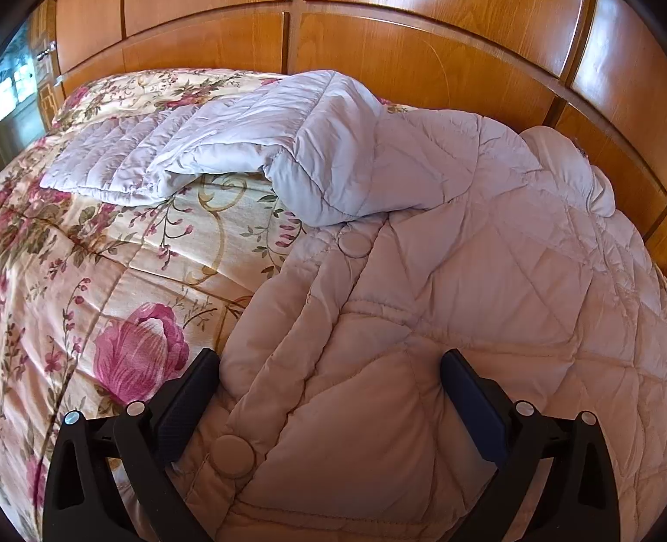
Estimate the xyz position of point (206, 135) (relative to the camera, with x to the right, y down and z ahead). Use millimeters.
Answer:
(-69, -74, 120)

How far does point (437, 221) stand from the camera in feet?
0.411

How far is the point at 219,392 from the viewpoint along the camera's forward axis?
0.288 ft

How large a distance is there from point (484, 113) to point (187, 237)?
1.253 ft

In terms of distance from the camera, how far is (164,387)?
0.070 m

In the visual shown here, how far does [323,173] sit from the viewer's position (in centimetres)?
11.1

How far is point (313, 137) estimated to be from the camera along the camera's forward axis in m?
0.109

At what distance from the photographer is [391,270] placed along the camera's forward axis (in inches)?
4.04

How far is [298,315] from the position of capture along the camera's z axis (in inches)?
3.85

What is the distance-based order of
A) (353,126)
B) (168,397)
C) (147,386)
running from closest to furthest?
(168,397), (147,386), (353,126)

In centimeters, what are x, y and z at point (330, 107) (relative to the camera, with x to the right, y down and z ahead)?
(-0.2, -8.8, 12.5)

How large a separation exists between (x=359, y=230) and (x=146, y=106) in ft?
1.178

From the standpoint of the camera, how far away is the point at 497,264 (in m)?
0.115

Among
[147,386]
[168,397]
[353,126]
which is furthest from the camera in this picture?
[353,126]

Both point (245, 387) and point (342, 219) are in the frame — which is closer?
point (245, 387)

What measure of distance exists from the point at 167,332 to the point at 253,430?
6.4 centimetres

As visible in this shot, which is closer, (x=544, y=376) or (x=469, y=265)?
(x=544, y=376)

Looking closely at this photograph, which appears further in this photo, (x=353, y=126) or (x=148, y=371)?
(x=353, y=126)

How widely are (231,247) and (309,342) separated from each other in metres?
0.077

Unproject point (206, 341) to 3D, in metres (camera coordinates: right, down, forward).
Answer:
(-0.056, 0.031, 0.105)

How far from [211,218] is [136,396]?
10.8cm

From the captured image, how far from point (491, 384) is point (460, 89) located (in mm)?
363

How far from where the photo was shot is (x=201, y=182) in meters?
0.168
